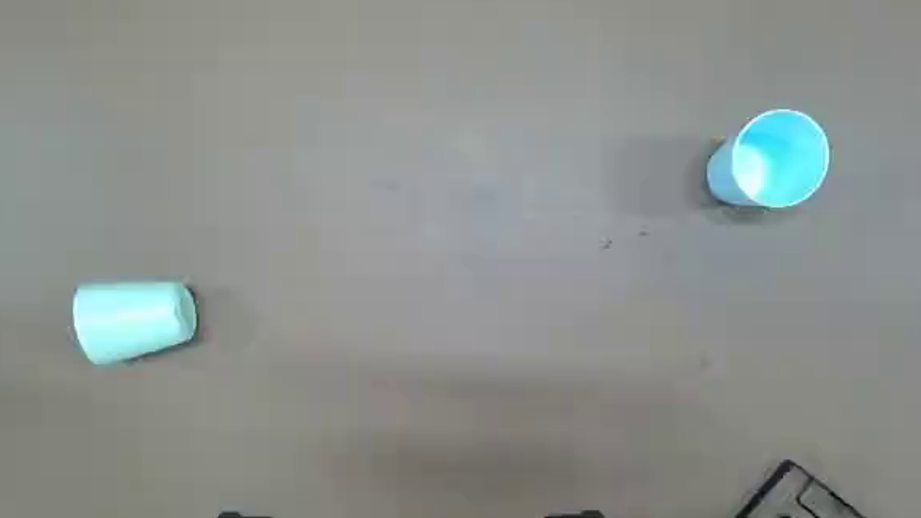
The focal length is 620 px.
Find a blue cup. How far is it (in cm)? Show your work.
Location: (772, 167)
Endpoints: (768, 111), (768, 206)
Size in pixels = 206 - 111 = 95 px
Real size ~ 8.2 cm
Distance = focal length * real size / size in pixels = 620 * 8.2 / 95 = 53.5 cm
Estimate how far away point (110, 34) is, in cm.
56.8
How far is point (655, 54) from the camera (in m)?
0.558
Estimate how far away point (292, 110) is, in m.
0.572
